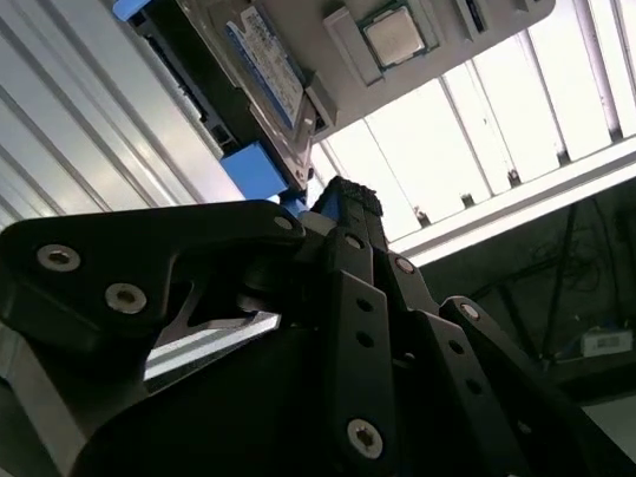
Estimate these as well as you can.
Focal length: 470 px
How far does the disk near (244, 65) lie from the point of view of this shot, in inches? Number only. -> 8.5
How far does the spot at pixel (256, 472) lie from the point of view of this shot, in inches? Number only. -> 2.4
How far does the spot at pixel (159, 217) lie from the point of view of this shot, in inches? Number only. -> 3.6
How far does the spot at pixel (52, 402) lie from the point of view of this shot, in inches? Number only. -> 2.6
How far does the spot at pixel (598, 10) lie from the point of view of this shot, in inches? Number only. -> 12.2
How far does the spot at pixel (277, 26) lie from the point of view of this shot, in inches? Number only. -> 12.5
